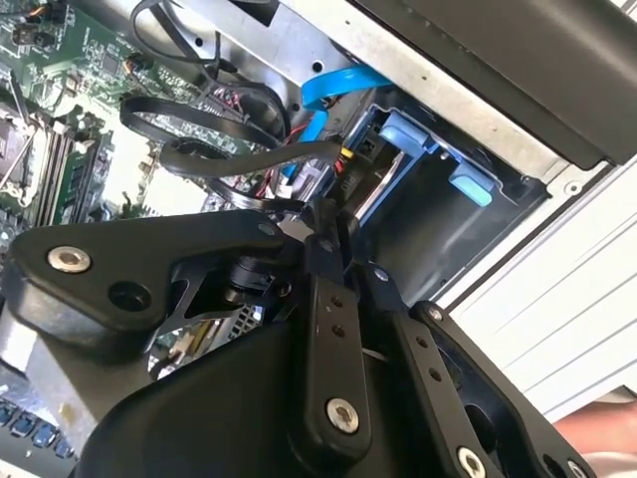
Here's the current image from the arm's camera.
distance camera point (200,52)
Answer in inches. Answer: 11.2 inches
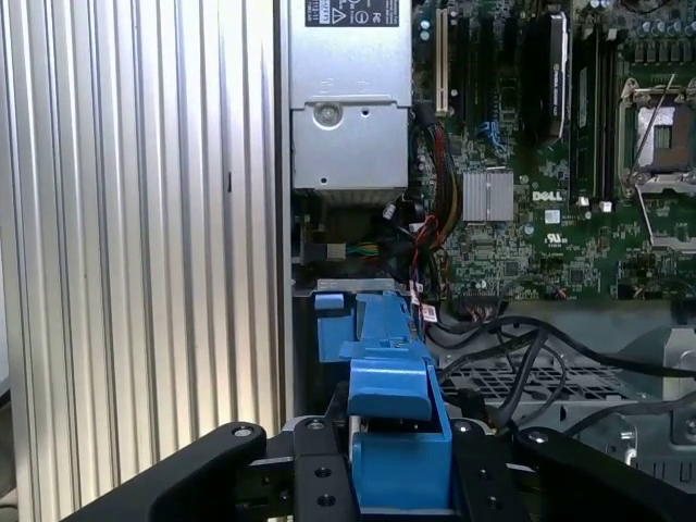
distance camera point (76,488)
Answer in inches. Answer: 16.0 inches
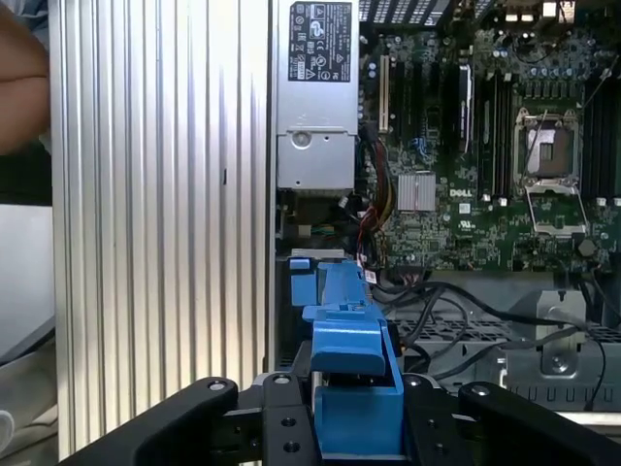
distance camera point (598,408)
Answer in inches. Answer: 15.0 inches
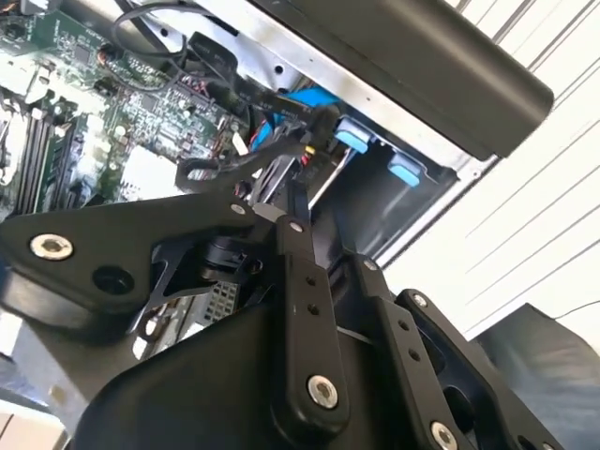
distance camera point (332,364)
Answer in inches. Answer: 2.8 inches
